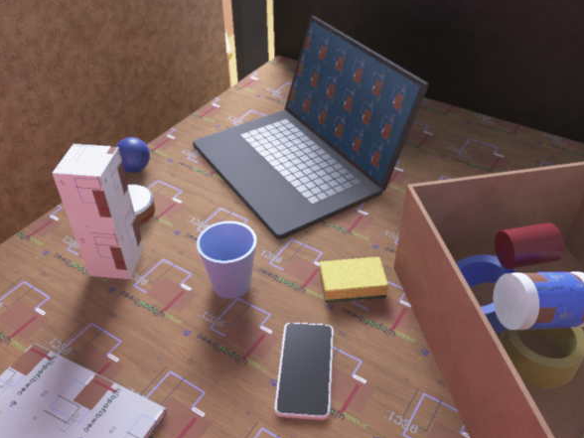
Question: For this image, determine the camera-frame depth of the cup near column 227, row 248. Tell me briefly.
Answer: Close to 34.4 inches.

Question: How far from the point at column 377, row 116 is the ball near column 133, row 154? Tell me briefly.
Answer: Approximately 17.9 inches.

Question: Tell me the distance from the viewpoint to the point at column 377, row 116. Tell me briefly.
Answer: 40.1 inches or so.

